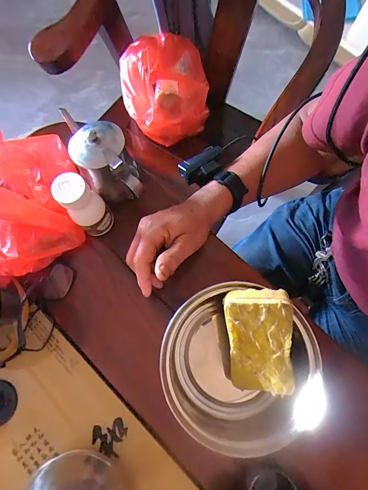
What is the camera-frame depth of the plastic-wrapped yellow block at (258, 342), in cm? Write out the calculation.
Edge pixels: (271, 289), (273, 395)
Real size across the line of sight ≈ 11.7 cm
Size in the image = √((273 - 271)² + (395 - 289)²) = 106 px
Focal length ≈ 270 px
Depth = focal length · real size / size in the image = 270 · 11.7 / 106 = 29.8 cm
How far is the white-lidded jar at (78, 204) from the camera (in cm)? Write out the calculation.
Edge pixels: (57, 176), (108, 232)
Real size across the line of sight ≈ 10.2 cm
Size in the image = √((108 - 57)² + (232 - 176)²) = 76 px
Depth = focal length · real size / size in the image = 270 · 10.2 / 76 = 36.2 cm
